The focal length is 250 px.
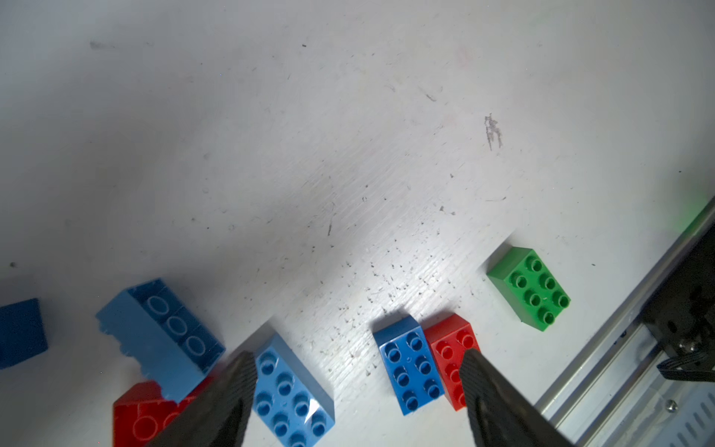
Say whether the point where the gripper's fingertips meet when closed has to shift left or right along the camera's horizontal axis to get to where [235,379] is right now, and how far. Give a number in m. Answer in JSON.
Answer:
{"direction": "left", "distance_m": 0.039}

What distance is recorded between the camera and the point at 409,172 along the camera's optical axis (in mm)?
186

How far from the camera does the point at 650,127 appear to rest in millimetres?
215

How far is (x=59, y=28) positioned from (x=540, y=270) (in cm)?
34.9

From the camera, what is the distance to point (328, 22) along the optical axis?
181 millimetres

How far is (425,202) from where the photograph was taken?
0.187 metres

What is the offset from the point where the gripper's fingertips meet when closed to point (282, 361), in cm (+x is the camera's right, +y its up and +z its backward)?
(-4.5, -3.1, -5.8)

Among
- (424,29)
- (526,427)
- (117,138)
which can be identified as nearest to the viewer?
(526,427)

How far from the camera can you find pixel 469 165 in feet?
0.631

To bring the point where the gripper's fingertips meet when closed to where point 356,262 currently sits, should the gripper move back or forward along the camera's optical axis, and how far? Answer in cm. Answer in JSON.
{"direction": "forward", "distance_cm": 8.4}

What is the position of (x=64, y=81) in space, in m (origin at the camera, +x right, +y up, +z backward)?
(-0.184, 0.081, -0.157)

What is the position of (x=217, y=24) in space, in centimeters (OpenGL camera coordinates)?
(-9.4, 12.4, -17.0)

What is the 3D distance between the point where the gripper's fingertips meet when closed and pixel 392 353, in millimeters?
78

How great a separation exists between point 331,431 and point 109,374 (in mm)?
147

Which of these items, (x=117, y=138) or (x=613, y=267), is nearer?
(x=117, y=138)

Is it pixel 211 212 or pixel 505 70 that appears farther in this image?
pixel 505 70

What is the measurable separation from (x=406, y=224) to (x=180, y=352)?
0.156m

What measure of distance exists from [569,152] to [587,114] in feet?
0.117

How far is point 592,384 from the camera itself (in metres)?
0.202

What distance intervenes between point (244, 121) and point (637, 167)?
31.8 cm

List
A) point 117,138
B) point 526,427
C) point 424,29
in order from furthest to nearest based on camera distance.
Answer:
point 424,29
point 117,138
point 526,427

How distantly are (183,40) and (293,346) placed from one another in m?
0.207

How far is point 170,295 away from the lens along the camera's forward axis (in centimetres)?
16.1

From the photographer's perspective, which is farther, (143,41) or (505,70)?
(505,70)

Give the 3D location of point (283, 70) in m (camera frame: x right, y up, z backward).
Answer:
(-0.050, 0.097, -0.176)

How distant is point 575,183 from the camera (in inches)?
8.04

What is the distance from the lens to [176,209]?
0.165m
